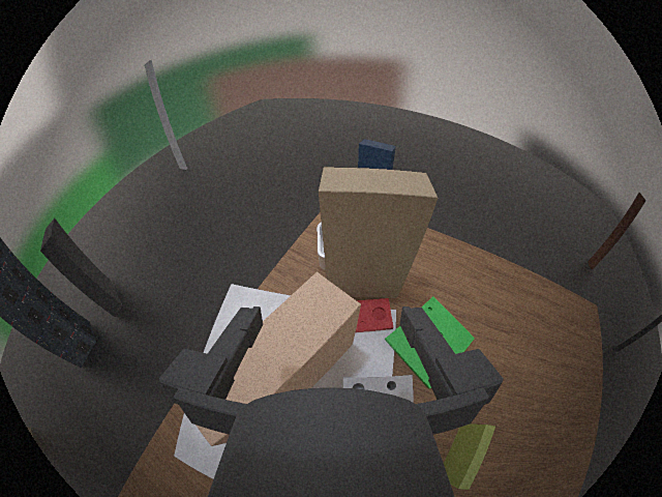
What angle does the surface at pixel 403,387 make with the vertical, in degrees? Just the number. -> 90
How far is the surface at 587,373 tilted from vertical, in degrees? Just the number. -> 90
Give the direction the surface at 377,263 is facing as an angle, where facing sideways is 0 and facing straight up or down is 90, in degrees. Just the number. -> 0
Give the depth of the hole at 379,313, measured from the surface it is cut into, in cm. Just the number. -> 0.8
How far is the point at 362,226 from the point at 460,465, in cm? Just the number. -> 37.3
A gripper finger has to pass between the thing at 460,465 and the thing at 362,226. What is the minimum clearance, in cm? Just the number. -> 27.0
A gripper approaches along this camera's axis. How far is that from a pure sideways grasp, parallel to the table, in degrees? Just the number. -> 50
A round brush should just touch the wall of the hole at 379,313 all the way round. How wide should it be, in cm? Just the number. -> 2.7
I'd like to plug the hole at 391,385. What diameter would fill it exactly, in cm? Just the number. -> 1.4
